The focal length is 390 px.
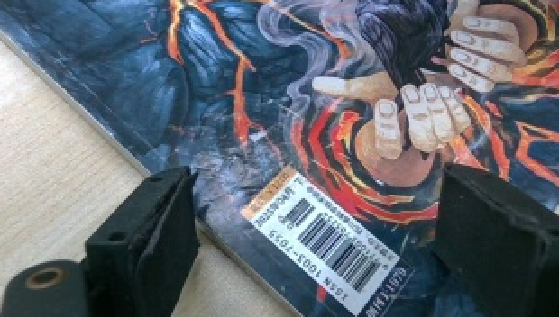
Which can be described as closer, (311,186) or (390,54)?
(311,186)

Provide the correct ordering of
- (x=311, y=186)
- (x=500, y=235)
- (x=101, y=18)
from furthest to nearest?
(x=101, y=18)
(x=311, y=186)
(x=500, y=235)

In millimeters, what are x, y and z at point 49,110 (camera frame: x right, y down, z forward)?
(-74, -15, 127)

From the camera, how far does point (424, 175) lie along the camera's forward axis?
4.08 inches

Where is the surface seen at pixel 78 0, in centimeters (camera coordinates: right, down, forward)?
(-6.5, -5.1, 12.8)

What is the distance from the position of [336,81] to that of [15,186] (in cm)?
9.9

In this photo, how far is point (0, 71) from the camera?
13.4 centimetres

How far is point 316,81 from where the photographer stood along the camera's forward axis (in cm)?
11.8

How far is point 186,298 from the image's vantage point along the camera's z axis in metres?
0.103

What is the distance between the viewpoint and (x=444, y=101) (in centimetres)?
12.0

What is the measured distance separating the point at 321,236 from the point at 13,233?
85mm

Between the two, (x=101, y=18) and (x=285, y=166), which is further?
(x=101, y=18)

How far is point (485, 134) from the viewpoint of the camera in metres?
0.116

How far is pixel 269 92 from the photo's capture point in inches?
4.45

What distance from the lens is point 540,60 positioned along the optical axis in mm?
137

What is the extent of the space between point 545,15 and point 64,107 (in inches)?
7.08

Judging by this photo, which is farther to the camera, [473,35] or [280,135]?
[473,35]

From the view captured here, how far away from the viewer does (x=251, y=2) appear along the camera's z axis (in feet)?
0.450

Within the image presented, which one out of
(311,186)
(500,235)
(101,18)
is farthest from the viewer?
(101,18)

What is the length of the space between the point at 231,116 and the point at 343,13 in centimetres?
6.1

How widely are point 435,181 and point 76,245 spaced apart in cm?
9.9

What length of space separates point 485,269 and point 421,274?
1.8 centimetres

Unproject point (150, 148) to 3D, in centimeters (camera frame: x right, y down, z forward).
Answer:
(-3.3, -0.3, 10.1)
